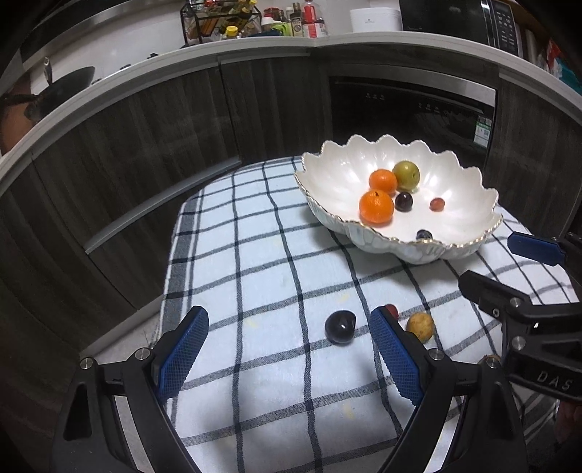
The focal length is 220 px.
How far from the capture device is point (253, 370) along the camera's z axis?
0.164m

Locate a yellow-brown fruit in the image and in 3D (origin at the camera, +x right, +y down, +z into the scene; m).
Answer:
[420, 327], at (0.109, 0.065, 0.153)

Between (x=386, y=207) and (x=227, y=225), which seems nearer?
(x=386, y=207)

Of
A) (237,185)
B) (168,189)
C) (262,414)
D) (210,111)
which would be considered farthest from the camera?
(168,189)

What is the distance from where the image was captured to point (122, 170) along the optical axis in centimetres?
45.2

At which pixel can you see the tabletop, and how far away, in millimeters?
(254, 283), 233 millimeters

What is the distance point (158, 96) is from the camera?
1.343 ft

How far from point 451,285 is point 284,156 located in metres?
0.729

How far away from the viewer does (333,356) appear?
6.59 inches

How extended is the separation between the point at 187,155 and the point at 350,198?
1.625 feet

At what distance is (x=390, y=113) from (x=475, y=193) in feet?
1.603

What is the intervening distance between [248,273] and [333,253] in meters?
0.098

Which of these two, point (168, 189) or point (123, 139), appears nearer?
point (123, 139)

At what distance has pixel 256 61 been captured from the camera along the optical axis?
50.8 cm

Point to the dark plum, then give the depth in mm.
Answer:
(339, 327), 167 mm

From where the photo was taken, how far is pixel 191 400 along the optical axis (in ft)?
0.468

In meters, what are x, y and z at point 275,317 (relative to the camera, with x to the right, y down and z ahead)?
(-0.012, 0.065, 0.202)

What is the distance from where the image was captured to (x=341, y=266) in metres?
0.238

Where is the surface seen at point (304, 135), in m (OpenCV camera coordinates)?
(0.062, -0.434, 0.788)

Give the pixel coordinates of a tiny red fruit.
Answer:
(391,309)

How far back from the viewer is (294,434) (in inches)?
4.80
